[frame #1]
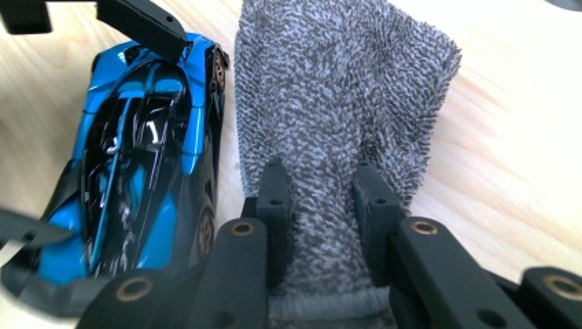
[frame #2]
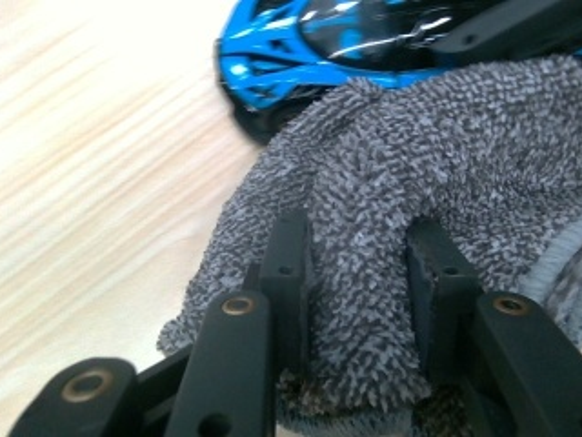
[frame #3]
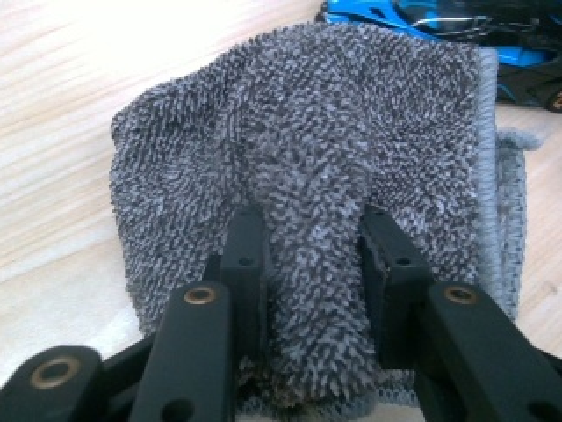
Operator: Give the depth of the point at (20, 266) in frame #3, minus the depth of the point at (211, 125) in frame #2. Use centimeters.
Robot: -2.6 cm.
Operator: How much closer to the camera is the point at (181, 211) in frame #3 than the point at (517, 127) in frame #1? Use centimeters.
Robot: 5.1 cm.
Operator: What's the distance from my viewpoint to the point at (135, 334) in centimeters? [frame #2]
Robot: 13.2 cm.
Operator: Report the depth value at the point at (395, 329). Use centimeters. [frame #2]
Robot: 7.0 cm.
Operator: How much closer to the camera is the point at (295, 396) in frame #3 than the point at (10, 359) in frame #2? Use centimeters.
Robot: 6.0 cm.
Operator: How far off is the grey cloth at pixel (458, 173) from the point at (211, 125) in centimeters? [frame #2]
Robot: 10.2 cm.
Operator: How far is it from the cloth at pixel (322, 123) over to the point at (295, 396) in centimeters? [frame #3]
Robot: 5.8 cm.
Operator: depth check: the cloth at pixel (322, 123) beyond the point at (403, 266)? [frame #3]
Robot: Yes.
